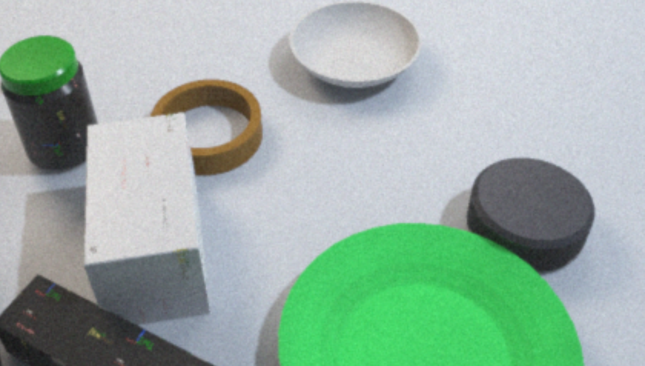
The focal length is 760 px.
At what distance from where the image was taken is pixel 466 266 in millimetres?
542

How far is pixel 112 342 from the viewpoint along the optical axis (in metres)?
0.471

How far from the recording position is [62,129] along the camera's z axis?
580 mm

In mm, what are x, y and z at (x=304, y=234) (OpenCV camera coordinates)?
(-14, 38, 575)

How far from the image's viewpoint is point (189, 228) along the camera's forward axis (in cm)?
48.3

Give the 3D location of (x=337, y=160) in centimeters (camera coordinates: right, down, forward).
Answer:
(1.1, -1.9, 62.6)

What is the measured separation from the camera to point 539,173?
0.570m

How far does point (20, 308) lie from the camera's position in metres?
0.486

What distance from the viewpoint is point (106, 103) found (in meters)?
0.671

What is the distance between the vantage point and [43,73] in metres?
0.548

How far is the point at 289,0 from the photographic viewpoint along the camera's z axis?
77.7 centimetres
